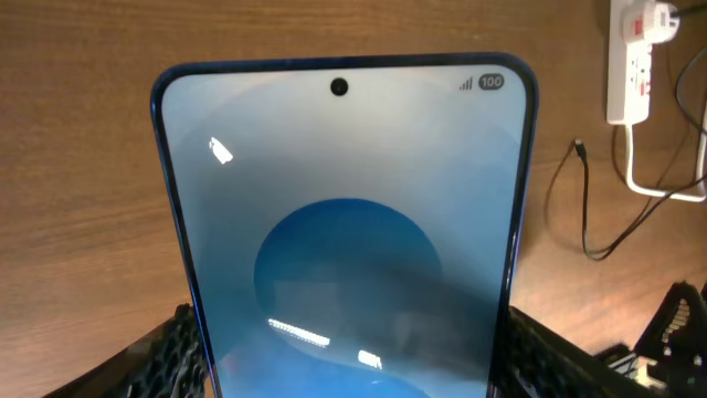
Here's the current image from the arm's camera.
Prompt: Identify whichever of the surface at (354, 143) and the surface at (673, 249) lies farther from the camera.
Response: the surface at (673, 249)

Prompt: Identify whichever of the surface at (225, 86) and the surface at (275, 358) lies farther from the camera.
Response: the surface at (275, 358)

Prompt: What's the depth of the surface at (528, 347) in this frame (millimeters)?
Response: 78 mm

